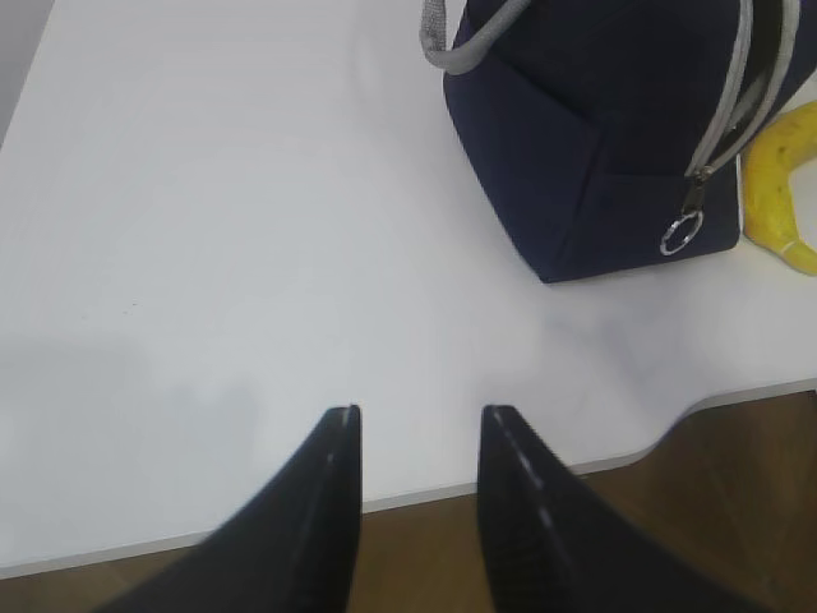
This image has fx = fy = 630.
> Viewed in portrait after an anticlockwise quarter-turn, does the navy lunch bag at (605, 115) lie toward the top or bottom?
Top.
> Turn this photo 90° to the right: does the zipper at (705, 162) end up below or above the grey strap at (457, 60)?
Below.
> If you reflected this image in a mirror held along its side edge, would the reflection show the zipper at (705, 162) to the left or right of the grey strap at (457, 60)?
Left.
